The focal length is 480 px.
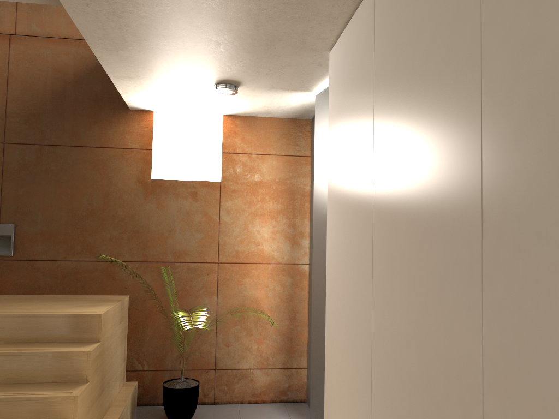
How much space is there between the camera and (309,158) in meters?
4.39

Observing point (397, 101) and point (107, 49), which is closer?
point (397, 101)

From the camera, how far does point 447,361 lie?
1.30m

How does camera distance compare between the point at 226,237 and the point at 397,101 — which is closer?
the point at 397,101

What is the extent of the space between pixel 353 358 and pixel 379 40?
53.6 inches

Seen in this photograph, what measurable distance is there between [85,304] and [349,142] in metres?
2.34

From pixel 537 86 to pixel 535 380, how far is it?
58 cm

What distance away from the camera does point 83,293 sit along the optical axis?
13.3 ft

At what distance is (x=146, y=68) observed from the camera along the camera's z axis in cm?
316

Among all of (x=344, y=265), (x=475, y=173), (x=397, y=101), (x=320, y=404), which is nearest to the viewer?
(x=475, y=173)

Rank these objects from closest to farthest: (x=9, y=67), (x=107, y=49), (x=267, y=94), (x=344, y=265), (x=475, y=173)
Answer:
(x=475, y=173) < (x=344, y=265) < (x=107, y=49) < (x=267, y=94) < (x=9, y=67)

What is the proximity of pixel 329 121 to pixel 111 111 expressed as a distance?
2.28 metres

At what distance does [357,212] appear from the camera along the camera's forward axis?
216 cm

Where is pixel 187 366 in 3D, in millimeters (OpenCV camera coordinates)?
(-787, 1347, 4142)

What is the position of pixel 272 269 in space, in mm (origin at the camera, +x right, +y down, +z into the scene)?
(-60, 530, 4291)

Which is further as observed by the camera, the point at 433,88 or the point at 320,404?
the point at 320,404

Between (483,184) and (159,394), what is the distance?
3685mm

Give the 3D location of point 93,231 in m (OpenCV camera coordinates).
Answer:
(-1.58, 0.18, 4.10)

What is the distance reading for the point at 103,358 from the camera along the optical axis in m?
3.21

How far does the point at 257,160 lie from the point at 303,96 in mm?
841

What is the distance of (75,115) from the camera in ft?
13.6

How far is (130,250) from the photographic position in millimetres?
4134

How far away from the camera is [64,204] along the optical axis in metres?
4.08
